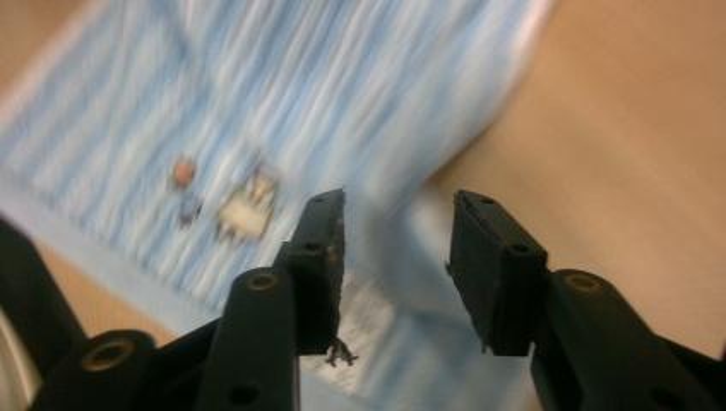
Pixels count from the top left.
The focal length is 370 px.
- How far away from the viewer does point (463, 175) sit?
- 14.7 centimeters or so.
- Give the 3D distance separating point (225, 124) and point (88, 322).
- It's about 9.7 centimeters.
- Compared with point (559, 382), is point (523, 158) farther from the camera? (Y/N)
- Y
- Point (398, 107): more than 7 centimeters from the lens or not? (Y/N)
- Y
- How far into the scene is point (285, 141), counting from the camera?
- It's 15.5 centimeters away.
- Calculate the distance from point (463, 175) to point (398, 107).
- I'd say 3.8 centimeters.
- Can you estimate how far point (285, 141) is from point (559, 382)?
- The distance is about 12.6 centimeters.
